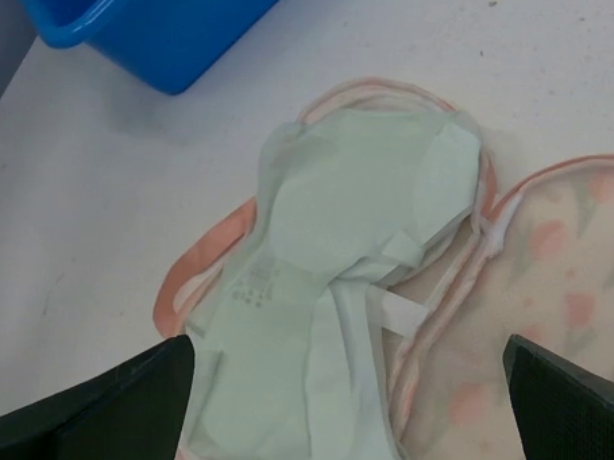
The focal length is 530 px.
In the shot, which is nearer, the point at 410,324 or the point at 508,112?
the point at 410,324

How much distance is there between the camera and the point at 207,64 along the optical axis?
0.536 meters

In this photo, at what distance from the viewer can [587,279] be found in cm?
30.8

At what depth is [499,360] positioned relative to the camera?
312 mm

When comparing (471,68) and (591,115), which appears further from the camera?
(471,68)

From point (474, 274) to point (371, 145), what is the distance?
0.113 m

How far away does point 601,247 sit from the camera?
1.022 feet

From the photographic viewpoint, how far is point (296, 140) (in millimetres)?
398

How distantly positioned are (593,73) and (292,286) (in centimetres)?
25.4

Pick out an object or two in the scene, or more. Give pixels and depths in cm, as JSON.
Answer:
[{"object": "laundry bag", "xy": [609, 304], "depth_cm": 29.7}]

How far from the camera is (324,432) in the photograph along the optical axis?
309 millimetres

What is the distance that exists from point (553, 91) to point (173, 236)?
12.86 inches

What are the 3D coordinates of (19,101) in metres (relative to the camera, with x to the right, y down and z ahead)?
(-0.344, -0.153, 0.676)

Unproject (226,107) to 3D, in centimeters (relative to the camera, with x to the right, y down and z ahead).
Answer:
(-7.4, -11.3, 51.0)

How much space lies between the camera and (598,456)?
0.284 feet

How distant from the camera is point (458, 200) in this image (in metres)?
0.324

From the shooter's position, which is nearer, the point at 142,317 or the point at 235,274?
the point at 235,274

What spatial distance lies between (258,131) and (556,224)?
26.4cm
